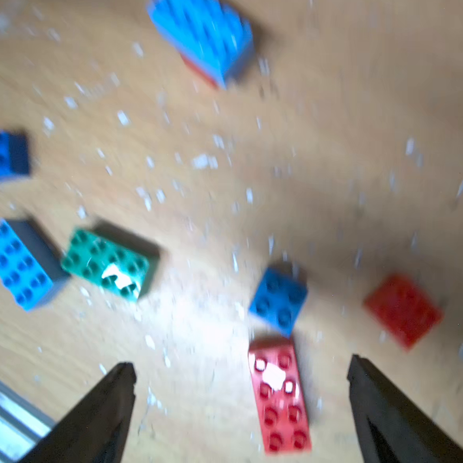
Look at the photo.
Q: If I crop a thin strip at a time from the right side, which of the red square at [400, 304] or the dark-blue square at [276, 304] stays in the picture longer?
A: the dark-blue square
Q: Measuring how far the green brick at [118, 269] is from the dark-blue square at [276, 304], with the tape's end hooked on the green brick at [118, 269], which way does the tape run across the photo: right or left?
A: right
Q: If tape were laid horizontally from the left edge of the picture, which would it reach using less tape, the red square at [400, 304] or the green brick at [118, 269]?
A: the green brick
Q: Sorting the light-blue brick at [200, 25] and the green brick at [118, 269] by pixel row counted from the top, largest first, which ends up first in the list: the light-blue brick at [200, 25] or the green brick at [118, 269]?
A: the green brick
